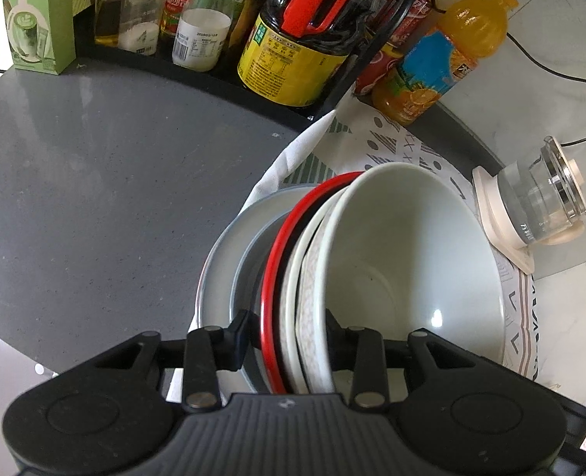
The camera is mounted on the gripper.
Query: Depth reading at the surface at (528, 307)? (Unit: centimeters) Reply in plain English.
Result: The surface at (528, 307) is at a depth of 44.1 cm.
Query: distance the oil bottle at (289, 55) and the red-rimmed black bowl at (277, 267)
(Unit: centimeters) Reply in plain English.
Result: The oil bottle at (289, 55) and the red-rimmed black bowl at (277, 267) are 21.1 cm apart.
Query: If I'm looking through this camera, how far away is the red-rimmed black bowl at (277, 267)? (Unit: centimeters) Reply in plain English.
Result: The red-rimmed black bowl at (277, 267) appears at a camera distance of 11.2 cm.
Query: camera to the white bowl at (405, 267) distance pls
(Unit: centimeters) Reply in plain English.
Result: The scene depth at the white bowl at (405, 267) is 19.2 cm.
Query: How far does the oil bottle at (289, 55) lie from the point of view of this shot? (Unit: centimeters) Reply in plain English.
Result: Relative to the camera, the oil bottle at (289, 55) sits at a depth of 22.5 cm.
